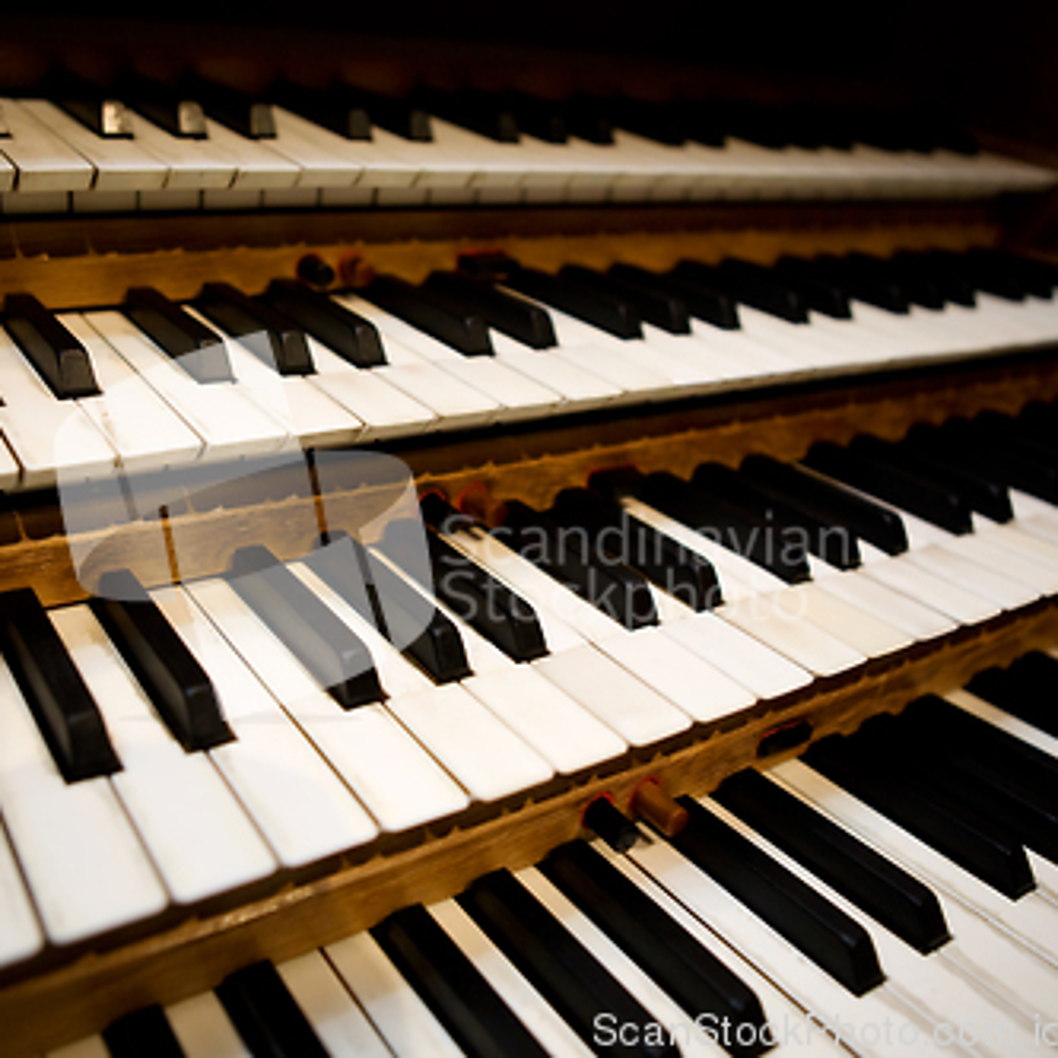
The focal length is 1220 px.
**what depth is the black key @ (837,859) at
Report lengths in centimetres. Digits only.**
31.2

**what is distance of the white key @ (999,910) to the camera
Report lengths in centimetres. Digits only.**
31.3

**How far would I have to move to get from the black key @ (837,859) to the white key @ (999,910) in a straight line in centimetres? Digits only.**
4.4

